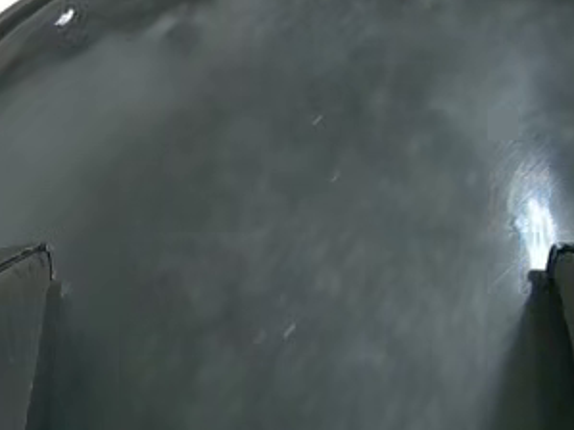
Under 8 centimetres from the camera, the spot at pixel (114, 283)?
no
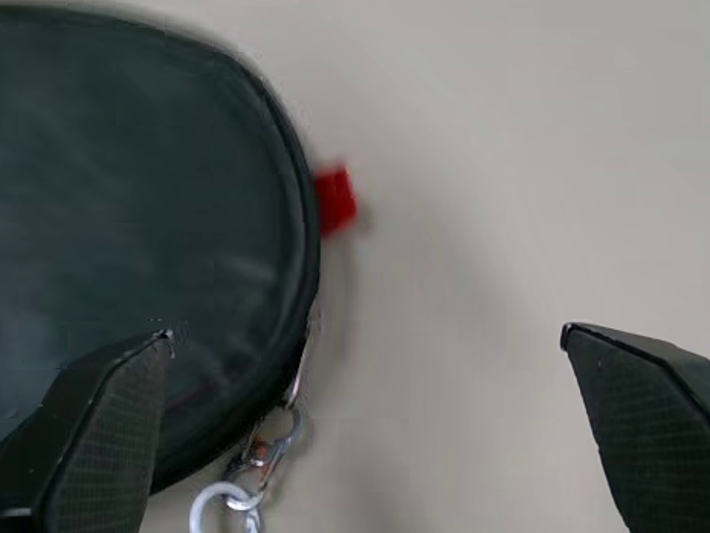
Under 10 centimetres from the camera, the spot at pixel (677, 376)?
yes
